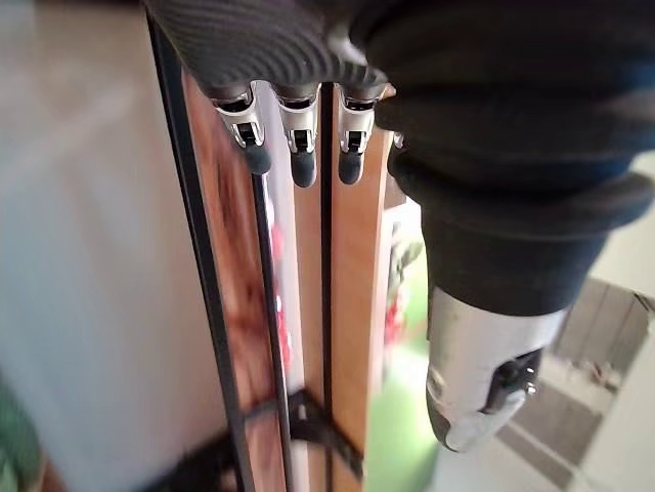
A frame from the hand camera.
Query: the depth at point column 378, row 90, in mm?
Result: Maybe 110 millimetres.
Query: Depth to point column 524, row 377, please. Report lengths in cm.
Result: Its depth is about 8.3 centimetres.
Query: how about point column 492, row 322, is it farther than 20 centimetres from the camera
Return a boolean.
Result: false
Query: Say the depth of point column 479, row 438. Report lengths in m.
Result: It's 0.103 metres away.
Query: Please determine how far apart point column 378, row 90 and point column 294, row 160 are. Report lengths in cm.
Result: Approximately 8.1 centimetres.
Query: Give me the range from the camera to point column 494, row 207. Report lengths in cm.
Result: The depth is 5.7 centimetres.
